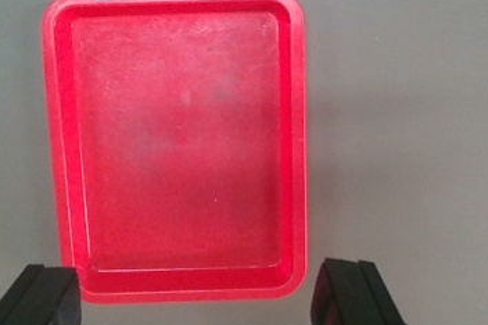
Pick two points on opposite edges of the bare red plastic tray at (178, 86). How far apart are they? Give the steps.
True size ~ 26.4 cm
Opposite edges: (51, 149), (304, 141)
Size in the image = sqrt((304 - 51)**2 + (149 - 141)**2) = 253 px
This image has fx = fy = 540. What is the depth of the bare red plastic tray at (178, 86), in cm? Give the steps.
Depth = focal length * true size / size in the image = 540 * 26.4 / 253 = 56.3 cm
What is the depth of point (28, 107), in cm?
58.0
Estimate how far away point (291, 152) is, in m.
0.56
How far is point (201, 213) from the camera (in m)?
0.60
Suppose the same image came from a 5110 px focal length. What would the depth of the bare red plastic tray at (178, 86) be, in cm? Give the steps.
Depth = focal length * true size / size in the image = 5110 * 26.4 / 253 = 533.2 cm
